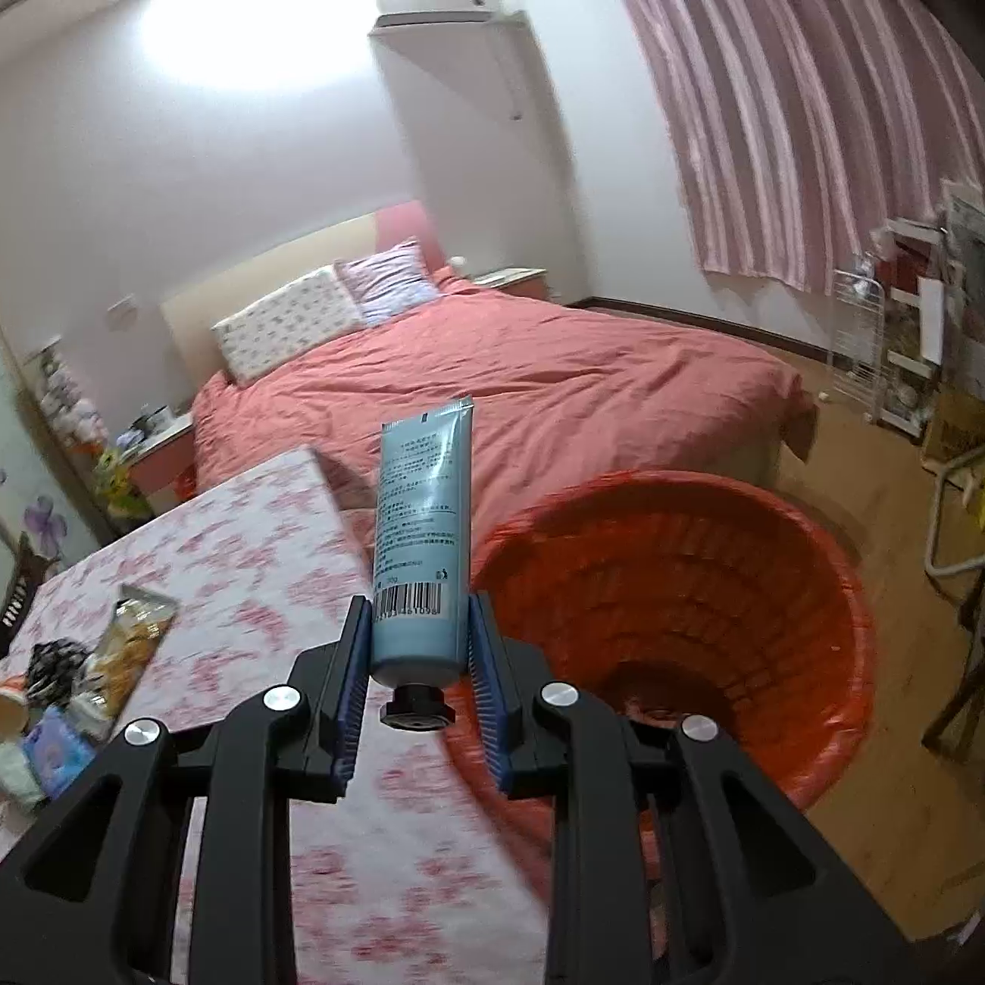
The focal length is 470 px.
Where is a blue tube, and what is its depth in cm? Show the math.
Position in the image: (420, 566)
Edge pixels: (374, 561), (468, 564)
Apparent size = √((468 - 374)² + (564 - 561)²) = 94 px
Actual size ≈ 2.5 cm
Distance = focal length · actual size / apparent size = 470 · 2.5 / 94 = 12.5 cm
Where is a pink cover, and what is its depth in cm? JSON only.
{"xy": [580, 395], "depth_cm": 97.4}
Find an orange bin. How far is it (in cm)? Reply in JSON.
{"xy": [669, 593], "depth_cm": 36.6}
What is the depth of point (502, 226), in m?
2.50
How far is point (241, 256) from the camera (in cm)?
203.0
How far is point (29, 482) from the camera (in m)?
1.57
